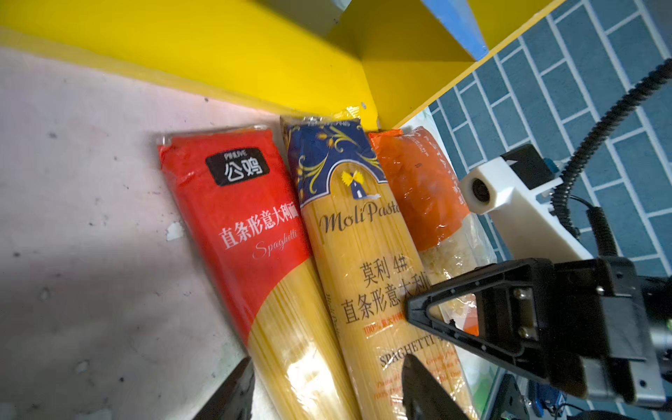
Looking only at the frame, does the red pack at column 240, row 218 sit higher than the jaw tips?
Yes.

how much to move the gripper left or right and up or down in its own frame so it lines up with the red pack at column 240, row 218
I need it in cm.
Left: 5cm, up: 3cm.

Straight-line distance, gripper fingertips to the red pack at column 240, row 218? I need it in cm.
9cm.

